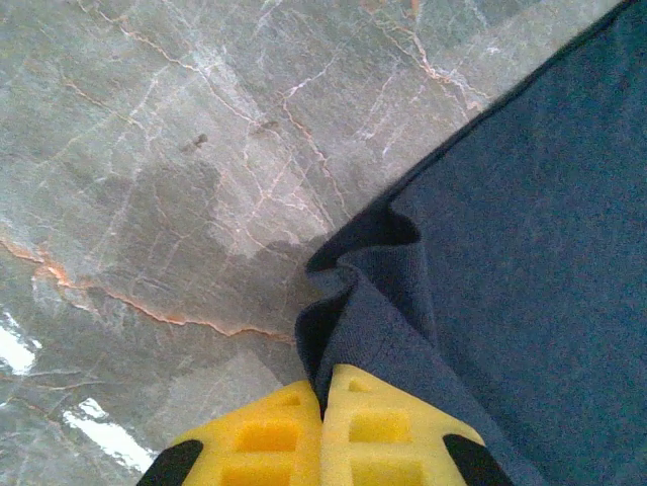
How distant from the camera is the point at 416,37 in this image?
0.481ft

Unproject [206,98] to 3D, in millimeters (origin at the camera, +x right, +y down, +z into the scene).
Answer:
(-35, -45, 123)

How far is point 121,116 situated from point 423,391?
136mm

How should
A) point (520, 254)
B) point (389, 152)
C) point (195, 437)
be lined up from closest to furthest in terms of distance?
point (195, 437)
point (389, 152)
point (520, 254)

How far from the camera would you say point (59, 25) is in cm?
10.8

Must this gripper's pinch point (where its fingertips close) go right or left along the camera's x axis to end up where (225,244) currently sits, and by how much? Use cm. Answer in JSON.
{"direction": "left", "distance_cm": 3.1}

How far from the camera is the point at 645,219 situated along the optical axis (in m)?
0.200

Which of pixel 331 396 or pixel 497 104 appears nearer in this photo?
pixel 331 396

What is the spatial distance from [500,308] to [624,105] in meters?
0.114

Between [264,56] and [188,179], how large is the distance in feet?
0.154

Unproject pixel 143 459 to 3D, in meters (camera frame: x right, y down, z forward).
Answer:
(-0.057, 0.070, 0.127)

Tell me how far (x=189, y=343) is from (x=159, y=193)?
0.049 m

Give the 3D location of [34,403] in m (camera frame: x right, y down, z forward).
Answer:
(-0.083, 0.047, 0.115)

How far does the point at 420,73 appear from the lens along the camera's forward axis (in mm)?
149

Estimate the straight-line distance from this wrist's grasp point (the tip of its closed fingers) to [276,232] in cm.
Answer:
5.9

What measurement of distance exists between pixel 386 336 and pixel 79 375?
97 millimetres

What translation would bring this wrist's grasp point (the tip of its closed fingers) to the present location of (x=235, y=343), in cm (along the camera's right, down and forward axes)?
(-2.9, -0.1, 4.1)

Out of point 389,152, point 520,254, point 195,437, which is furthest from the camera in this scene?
point 520,254

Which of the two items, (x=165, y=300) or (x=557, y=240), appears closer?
(x=165, y=300)

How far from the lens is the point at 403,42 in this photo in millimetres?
145

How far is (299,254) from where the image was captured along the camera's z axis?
0.139m

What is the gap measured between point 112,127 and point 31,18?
0.033 m

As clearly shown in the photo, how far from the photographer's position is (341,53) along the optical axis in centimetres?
13.7

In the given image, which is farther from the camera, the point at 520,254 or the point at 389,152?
the point at 520,254

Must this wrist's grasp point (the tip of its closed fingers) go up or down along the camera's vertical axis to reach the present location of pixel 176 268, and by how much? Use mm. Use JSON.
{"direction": "up", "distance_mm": 27}

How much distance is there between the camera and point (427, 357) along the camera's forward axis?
5.76 inches

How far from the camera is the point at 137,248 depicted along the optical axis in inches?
4.75
